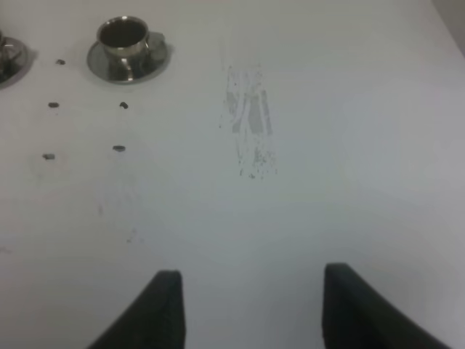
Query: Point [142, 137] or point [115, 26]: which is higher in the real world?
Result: point [115, 26]
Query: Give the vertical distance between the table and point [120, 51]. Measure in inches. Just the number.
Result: 1.5
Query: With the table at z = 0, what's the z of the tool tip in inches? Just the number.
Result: 9.2
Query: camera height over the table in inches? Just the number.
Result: 13.7
